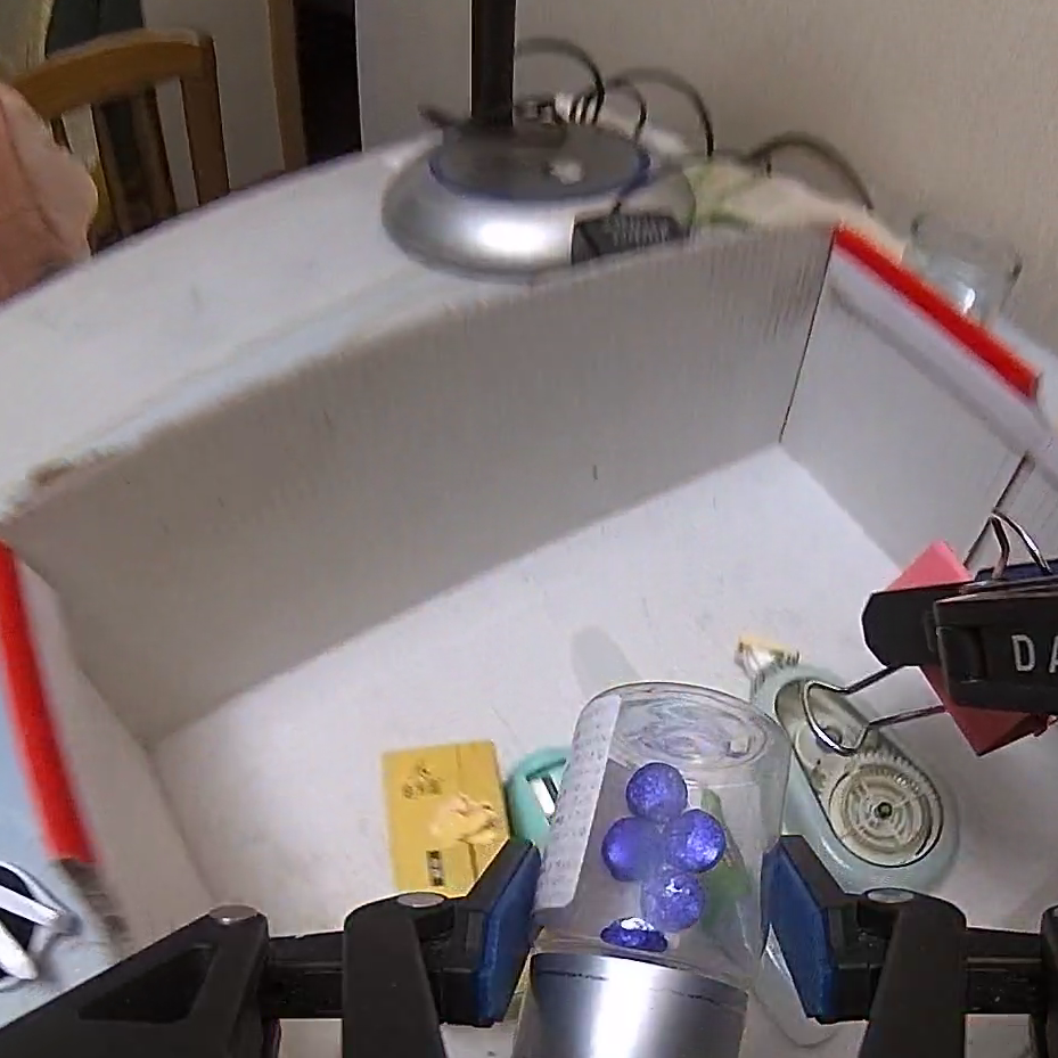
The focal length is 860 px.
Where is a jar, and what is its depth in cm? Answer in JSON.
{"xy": [647, 952], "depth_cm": 12.5}
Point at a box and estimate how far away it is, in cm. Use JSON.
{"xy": [716, 439], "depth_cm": 32.9}
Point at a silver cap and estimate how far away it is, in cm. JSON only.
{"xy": [596, 1014], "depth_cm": 12.0}
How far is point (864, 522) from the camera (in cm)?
33.4
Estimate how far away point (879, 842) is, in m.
0.25
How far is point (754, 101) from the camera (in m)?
0.55
